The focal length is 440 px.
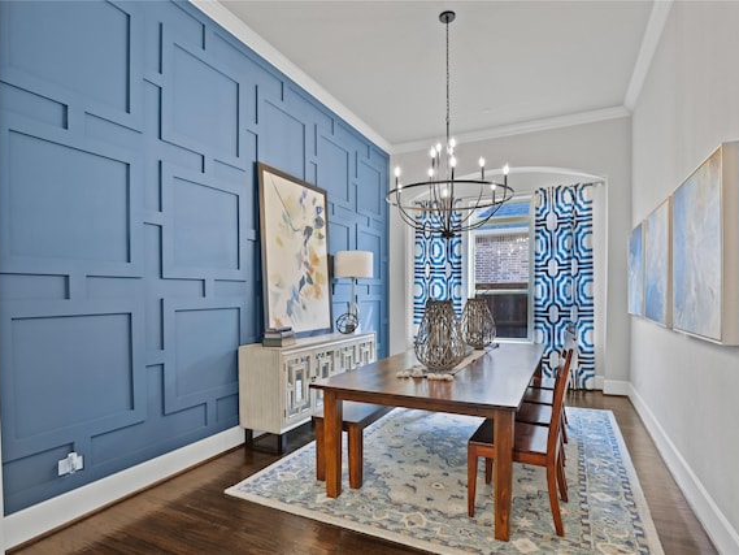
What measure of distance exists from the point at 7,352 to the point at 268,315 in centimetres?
178

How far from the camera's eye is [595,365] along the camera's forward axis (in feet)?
16.9

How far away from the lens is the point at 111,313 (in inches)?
92.2

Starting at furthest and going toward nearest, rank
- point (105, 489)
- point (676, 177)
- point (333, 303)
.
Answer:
1. point (333, 303)
2. point (676, 177)
3. point (105, 489)

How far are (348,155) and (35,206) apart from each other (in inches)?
134

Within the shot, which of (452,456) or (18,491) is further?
(452,456)

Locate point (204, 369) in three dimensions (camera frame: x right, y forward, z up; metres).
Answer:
(-1.13, 2.97, -0.63)

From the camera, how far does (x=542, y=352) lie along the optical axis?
344 centimetres

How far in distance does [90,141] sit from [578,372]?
17.1 ft

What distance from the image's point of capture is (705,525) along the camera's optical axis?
2.12 m

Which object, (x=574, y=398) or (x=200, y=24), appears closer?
(x=200, y=24)

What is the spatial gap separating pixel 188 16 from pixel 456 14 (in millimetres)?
1848

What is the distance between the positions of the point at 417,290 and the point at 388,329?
666mm

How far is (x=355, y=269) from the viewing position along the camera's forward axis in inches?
170

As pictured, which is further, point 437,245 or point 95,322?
point 437,245

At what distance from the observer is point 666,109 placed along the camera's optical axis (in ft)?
10.2

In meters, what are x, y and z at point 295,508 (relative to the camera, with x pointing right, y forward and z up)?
(-0.39, 2.27, -1.21)

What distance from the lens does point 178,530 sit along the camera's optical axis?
6.79 ft

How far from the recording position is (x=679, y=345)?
9.03 ft

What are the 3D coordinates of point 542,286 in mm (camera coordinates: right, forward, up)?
(2122, 5385, -112)

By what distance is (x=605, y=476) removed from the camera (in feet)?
8.77

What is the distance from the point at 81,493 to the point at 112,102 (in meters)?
2.06

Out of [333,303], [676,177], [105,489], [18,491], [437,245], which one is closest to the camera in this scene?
[18,491]
